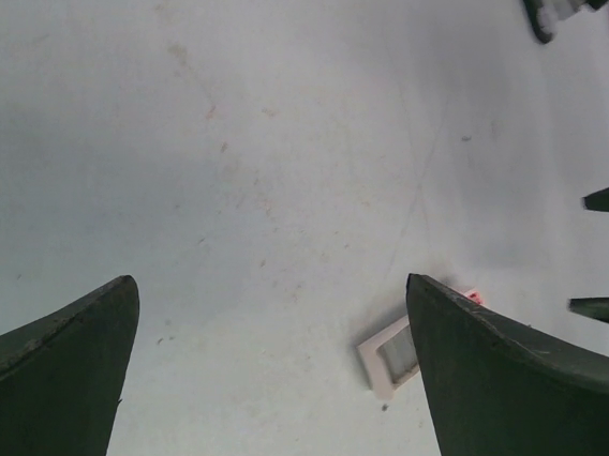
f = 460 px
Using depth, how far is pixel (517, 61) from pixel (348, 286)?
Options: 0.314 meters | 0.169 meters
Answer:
0.314 meters
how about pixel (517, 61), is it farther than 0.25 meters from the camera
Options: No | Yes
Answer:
Yes
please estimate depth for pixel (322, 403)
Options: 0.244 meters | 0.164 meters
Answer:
0.244 meters
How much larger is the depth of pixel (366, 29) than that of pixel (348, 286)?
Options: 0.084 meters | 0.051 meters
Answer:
0.051 meters
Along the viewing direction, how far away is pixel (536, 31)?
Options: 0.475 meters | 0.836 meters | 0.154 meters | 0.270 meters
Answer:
0.475 meters
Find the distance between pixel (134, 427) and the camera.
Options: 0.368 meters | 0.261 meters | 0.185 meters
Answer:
0.185 meters
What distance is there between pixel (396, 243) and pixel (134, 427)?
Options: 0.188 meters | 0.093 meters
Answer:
0.188 meters
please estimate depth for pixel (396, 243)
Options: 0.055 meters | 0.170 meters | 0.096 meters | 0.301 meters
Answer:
0.301 meters
